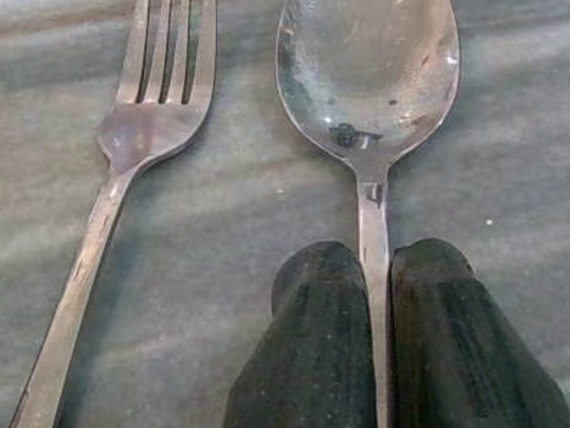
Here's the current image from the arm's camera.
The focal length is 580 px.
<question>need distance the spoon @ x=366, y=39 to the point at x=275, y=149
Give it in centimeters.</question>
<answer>3.3 centimetres</answer>
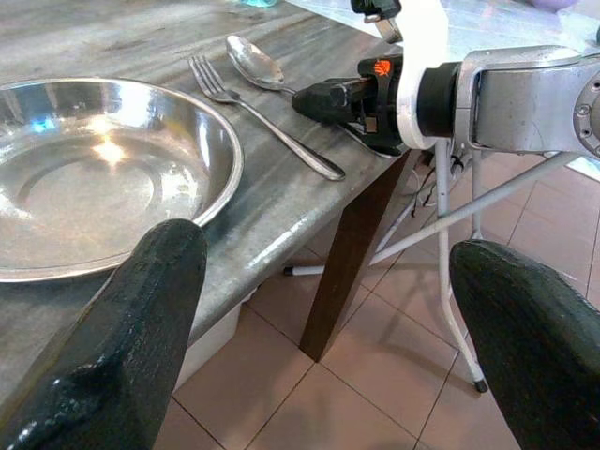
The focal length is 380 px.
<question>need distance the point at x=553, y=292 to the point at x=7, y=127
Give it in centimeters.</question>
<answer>27.5 centimetres</answer>
